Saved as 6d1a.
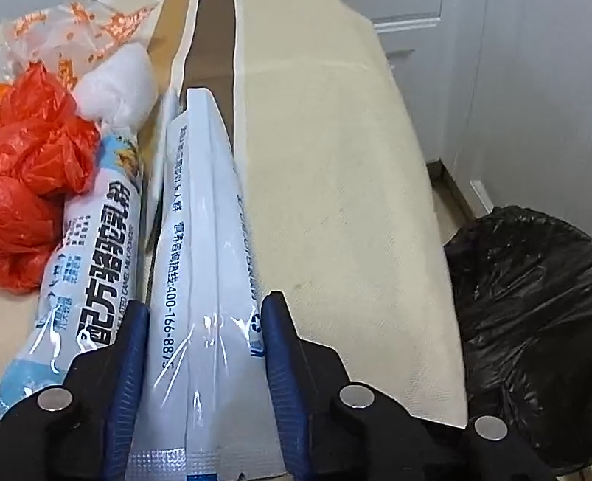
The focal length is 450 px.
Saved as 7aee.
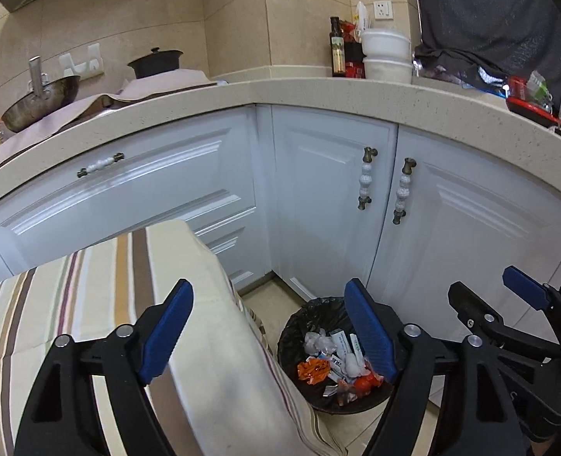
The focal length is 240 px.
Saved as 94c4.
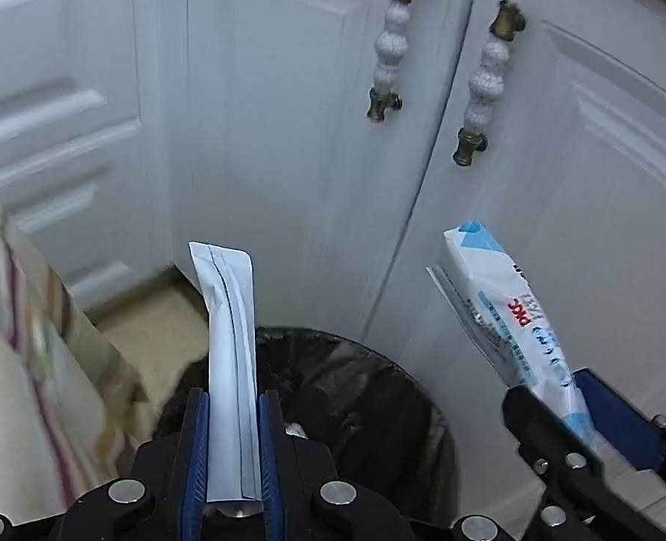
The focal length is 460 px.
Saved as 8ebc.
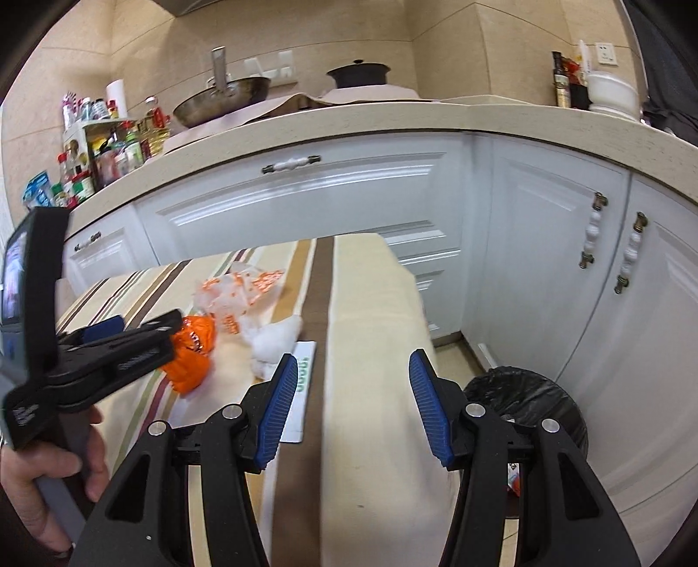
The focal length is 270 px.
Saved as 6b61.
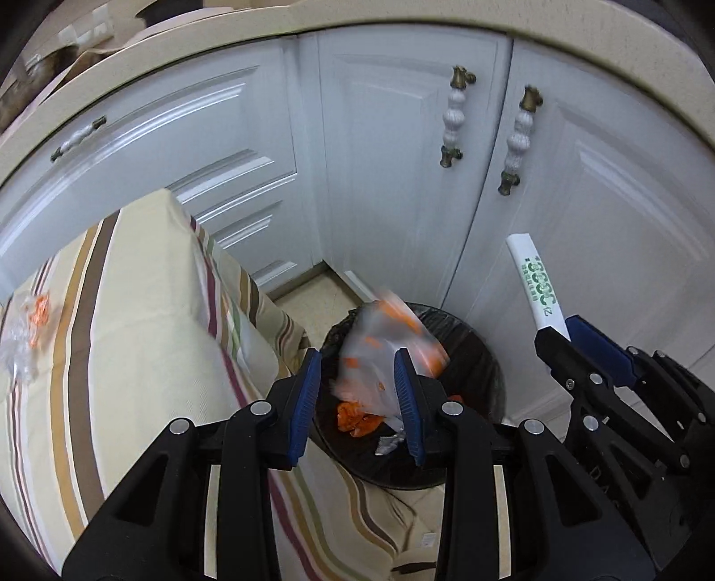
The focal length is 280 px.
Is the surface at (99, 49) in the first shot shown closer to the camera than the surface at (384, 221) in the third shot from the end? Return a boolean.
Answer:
true
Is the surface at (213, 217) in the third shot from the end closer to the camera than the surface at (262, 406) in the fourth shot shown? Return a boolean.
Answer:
false
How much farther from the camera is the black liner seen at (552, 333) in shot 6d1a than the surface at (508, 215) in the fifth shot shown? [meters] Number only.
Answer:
0.171
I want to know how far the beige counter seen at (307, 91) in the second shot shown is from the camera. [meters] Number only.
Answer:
0.405
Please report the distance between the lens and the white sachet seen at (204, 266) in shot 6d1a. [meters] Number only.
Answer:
0.119
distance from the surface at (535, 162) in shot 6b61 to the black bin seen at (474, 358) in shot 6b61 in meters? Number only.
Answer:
0.290
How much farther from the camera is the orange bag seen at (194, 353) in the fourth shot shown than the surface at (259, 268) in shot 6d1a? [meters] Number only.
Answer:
0.044
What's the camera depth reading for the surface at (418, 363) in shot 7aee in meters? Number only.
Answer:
0.056
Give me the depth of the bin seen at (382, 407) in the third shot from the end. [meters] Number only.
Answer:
0.441
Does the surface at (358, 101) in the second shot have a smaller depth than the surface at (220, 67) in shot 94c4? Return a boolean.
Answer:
true
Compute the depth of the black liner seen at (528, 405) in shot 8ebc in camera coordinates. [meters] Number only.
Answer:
0.387
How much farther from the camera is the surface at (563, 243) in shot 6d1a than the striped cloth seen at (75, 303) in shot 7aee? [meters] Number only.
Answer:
0.206
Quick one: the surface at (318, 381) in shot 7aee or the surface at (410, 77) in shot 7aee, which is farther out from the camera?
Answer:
surface at (410, 77) in shot 7aee
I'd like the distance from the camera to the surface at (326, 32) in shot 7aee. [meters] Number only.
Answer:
0.660
